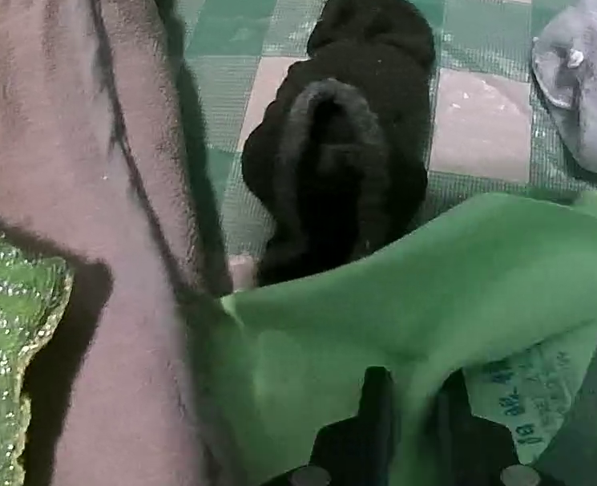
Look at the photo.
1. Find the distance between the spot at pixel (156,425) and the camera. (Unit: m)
0.11 meters
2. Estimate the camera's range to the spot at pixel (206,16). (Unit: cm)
17 centimeters
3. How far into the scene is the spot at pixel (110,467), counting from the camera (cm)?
11 centimeters
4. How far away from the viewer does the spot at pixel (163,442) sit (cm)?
11 centimeters
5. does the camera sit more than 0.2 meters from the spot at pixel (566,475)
No
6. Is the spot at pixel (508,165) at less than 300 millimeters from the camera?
Yes
